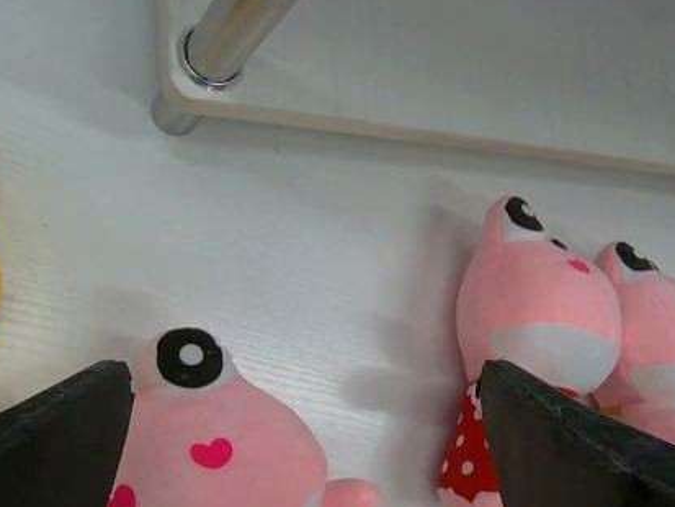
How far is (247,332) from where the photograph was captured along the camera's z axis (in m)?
0.34

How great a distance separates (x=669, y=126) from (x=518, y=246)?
171 millimetres

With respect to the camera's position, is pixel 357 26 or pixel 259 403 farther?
pixel 357 26

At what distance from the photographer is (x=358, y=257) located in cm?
38.6

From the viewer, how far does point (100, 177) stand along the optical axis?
321 millimetres

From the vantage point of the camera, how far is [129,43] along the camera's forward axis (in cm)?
34.1

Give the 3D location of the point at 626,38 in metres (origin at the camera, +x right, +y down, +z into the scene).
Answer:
(0.195, -0.144, 0.444)

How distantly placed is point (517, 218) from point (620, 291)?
0.10m

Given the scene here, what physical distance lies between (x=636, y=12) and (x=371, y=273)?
0.871ft

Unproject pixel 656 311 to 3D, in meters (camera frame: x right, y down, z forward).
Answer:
(0.198, 0.036, 0.397)

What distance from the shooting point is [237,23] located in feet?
0.82

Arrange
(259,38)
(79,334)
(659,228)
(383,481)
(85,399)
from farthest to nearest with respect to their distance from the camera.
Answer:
(659,228) > (383,481) > (79,334) > (259,38) > (85,399)

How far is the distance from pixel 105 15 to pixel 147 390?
0.20 metres

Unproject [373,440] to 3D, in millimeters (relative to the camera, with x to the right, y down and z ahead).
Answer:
(21, 110, 368)

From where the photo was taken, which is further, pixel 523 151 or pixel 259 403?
pixel 523 151

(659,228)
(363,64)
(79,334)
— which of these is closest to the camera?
(79,334)

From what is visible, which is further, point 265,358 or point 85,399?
point 265,358

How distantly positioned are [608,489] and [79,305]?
0.27 meters

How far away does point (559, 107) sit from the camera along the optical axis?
15.71 inches

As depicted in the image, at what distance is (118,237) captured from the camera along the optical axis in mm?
319

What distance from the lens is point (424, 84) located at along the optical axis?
34.9 centimetres

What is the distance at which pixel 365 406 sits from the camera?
0.37 metres

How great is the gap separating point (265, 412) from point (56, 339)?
11.0 cm
